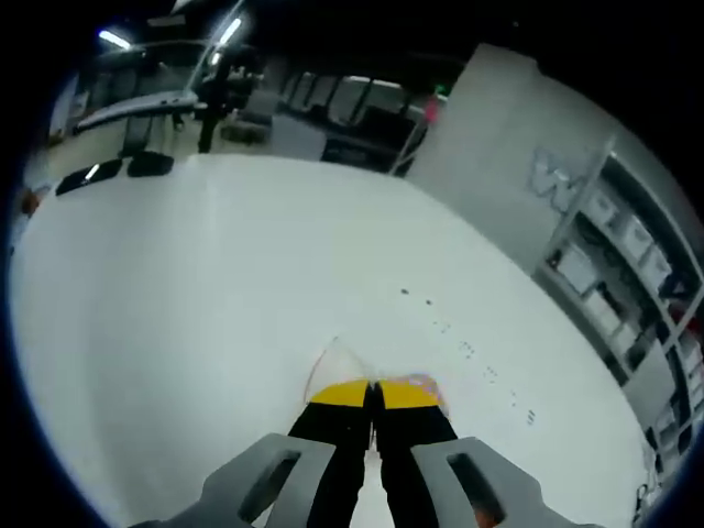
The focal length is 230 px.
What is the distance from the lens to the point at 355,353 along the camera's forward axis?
0.617 feet

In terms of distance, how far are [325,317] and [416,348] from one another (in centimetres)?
9.4

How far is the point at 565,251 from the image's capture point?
4.826 ft

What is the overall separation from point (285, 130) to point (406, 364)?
237.3 cm

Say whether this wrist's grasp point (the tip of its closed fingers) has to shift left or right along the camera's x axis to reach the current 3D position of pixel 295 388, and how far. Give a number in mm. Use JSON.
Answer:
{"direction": "left", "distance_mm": 61}

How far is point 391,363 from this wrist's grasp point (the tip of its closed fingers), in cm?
7.1

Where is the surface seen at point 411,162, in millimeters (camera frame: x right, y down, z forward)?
(521, -1293, 2460)

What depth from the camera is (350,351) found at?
187 mm

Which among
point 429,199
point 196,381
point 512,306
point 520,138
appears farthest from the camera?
point 520,138

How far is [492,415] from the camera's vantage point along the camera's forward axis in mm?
181

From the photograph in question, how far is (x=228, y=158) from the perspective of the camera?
401 mm

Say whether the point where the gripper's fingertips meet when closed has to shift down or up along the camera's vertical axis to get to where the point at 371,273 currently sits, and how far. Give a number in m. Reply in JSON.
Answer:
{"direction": "up", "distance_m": 0.056}

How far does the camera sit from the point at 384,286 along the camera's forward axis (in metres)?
0.278

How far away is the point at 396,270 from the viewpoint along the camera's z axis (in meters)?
0.317

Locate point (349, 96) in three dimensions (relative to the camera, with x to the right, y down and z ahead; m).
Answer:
(-0.308, -3.085, 3.194)

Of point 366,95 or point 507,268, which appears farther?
point 366,95

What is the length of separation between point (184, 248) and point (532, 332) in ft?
1.812

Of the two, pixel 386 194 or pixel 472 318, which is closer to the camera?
pixel 472 318

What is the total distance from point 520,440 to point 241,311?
12.09 inches

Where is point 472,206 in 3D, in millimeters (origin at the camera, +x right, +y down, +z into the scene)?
(1108, -709, 2211)

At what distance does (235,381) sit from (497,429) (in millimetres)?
238

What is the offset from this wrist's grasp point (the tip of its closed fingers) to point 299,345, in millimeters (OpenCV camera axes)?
(-64, 1, 44)

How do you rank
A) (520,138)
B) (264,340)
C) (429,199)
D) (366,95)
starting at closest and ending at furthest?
(264,340), (429,199), (520,138), (366,95)

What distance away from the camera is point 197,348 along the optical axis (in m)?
0.128

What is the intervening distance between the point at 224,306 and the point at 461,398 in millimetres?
228

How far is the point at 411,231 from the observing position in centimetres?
45.8

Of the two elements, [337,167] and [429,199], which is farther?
[429,199]
